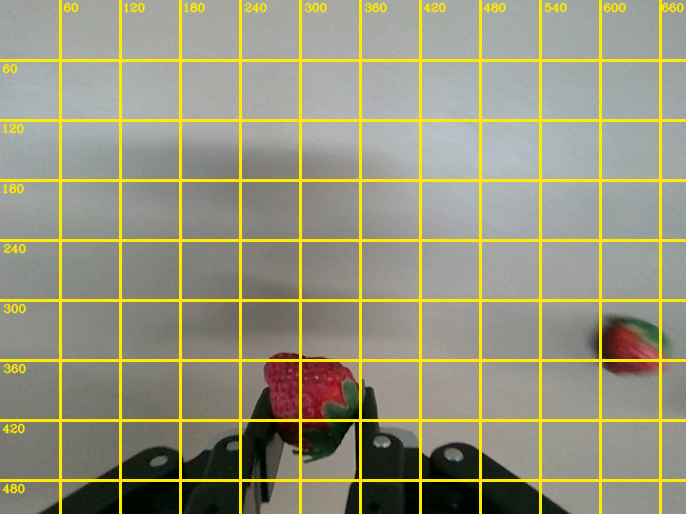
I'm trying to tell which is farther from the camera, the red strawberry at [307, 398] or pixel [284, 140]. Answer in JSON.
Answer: {"answer": "pixel [284, 140]"}
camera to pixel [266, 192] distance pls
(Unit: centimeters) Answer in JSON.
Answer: {"answer_cm": 26.0}
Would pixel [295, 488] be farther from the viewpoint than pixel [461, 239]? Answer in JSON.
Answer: {"answer": true}
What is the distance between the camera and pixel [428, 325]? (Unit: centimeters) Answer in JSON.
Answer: {"answer_cm": 27.6}
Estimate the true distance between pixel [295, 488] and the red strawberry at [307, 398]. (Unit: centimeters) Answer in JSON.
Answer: {"answer_cm": 22.5}
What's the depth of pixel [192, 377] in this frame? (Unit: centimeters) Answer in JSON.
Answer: {"answer_cm": 29.6}
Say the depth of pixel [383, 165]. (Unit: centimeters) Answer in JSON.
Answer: {"answer_cm": 25.2}
